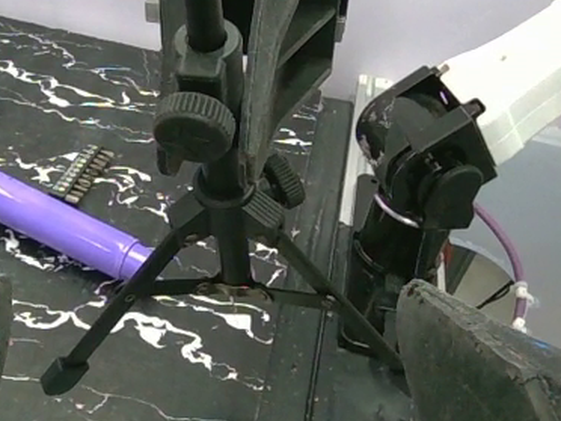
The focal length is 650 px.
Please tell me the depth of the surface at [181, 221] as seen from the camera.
roughly 23.8 cm

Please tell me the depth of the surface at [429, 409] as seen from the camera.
roughly 13.2 cm

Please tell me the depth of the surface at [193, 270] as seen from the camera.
roughly 47.7 cm

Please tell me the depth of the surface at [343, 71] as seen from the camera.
roughly 75.1 cm

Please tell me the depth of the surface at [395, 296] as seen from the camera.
roughly 48.2 cm

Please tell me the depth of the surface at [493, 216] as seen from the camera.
roughly 60.4 cm

